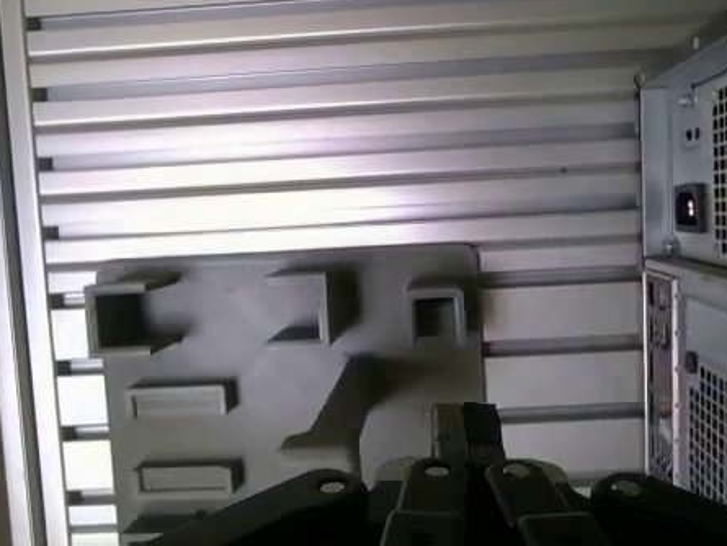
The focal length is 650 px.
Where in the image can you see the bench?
[329,49]

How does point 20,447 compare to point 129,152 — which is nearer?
point 129,152

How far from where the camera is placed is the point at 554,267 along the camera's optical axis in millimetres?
354

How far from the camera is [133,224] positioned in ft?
1.250

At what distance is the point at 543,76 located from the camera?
0.343 m

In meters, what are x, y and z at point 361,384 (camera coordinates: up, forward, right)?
(-0.059, 0.345, 0.000)

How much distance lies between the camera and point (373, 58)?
1.159 ft

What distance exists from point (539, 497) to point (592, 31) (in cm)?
30.0

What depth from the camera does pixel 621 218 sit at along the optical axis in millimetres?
346

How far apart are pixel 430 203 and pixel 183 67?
0.520ft

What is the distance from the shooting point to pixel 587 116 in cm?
34.3

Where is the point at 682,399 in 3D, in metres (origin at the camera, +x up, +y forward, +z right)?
(-0.060, 0.294, 0.150)

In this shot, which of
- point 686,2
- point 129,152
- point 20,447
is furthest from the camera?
point 20,447

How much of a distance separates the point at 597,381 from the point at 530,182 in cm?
11.9

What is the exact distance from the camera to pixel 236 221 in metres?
0.373

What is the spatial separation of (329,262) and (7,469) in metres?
0.233

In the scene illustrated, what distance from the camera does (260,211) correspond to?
37.1cm

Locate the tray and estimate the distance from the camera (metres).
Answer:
(265, 401), 0.374 metres

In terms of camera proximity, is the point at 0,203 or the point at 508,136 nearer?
the point at 508,136
